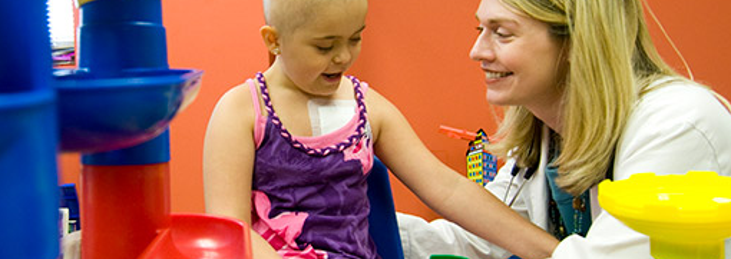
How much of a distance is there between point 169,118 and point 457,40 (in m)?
2.34

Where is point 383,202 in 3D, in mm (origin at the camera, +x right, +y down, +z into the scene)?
(32, 132, 1225)

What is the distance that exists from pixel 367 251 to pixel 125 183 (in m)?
0.66

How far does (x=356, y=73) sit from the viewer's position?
279cm

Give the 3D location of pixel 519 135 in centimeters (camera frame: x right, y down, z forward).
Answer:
(32, 1, 144)

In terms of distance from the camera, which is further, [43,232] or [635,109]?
[635,109]

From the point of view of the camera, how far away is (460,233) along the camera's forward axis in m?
1.41

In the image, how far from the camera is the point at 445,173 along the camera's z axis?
3.93 feet

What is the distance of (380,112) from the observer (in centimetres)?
119

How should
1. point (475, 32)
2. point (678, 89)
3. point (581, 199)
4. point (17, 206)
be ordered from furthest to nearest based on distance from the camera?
point (475, 32) > point (581, 199) > point (678, 89) > point (17, 206)

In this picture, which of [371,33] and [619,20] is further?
[371,33]

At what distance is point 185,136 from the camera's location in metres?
2.45

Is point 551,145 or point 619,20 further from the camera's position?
point 551,145

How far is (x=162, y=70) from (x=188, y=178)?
2.10 metres

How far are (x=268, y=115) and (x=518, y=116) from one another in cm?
60

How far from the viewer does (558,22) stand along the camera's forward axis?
45.1 inches

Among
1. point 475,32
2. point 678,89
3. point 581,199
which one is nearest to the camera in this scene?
point 678,89

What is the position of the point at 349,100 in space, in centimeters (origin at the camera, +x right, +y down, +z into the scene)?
(-3, -5, 115)

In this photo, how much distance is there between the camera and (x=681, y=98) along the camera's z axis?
1.01 metres

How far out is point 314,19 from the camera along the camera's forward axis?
1013 mm

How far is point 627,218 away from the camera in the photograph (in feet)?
1.39

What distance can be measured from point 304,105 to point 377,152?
0.63 feet

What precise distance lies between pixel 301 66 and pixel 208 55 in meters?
1.45
